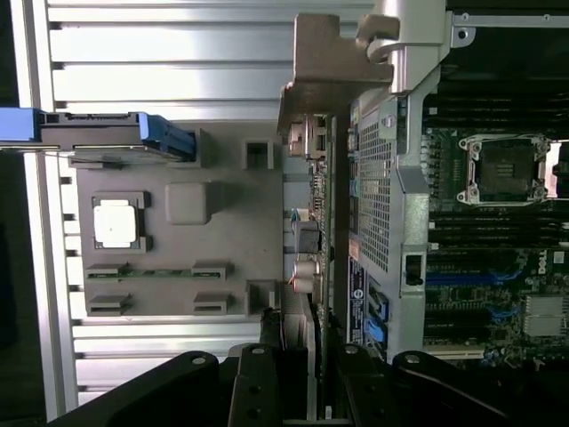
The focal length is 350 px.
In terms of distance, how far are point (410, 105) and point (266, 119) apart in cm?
18.3

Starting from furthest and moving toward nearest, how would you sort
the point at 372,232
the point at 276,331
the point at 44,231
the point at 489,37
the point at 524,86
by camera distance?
the point at 44,231 → the point at 524,86 → the point at 372,232 → the point at 489,37 → the point at 276,331

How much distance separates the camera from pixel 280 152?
0.376 meters

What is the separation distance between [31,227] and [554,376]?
59.8cm

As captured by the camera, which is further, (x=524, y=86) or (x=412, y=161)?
(x=524, y=86)

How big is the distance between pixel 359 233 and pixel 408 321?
11.8cm

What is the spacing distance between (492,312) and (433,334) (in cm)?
6.8

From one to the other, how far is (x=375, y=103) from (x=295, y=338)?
212mm

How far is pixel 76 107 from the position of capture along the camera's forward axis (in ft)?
1.218

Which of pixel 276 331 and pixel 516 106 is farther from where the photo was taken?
pixel 516 106

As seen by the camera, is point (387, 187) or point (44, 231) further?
point (44, 231)

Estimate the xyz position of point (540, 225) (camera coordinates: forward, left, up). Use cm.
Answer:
(37.2, -27.5, -0.9)

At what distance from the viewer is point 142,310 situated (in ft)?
1.261

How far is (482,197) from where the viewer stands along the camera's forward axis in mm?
368

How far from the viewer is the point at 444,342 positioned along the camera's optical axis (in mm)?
384

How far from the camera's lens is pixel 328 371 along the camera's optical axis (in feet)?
0.376

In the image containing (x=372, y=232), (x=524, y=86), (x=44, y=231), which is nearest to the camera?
(x=372, y=232)

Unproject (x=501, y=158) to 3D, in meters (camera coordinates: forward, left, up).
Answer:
(0.364, -0.229, 0.062)

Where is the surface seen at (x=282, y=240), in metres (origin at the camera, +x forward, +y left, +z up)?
(0.384, 0.002, -0.025)

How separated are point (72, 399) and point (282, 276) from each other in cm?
28.7

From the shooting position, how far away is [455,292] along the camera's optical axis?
14.97 inches

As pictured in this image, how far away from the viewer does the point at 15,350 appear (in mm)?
1312

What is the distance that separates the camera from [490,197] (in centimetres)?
36.8
